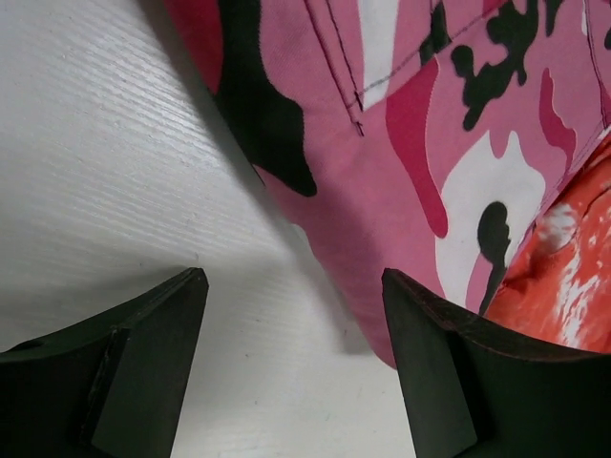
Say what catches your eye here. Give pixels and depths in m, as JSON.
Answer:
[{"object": "pink cloth", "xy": [401, 143], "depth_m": 0.160}]

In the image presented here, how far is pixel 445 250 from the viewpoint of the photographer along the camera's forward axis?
18.3cm

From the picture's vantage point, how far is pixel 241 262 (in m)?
0.164

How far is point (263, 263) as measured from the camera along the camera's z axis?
0.170 metres

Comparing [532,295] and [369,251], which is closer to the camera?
[369,251]

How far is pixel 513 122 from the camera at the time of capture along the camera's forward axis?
202 millimetres

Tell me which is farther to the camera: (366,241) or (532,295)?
(532,295)

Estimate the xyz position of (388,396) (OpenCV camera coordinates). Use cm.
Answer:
(5.3, 10.7, 24.6)

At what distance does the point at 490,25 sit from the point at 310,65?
0.106m

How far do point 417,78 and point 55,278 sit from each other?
0.517 ft

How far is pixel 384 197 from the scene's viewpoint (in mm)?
157

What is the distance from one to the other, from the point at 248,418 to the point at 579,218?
0.869 ft

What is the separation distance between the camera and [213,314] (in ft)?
0.531

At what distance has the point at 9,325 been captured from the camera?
0.397 feet

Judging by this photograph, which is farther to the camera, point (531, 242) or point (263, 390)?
point (531, 242)

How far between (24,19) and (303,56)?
83 mm

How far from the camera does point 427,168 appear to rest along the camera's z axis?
172mm

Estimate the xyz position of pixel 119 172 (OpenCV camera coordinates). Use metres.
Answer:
(-0.066, -0.022, 0.130)
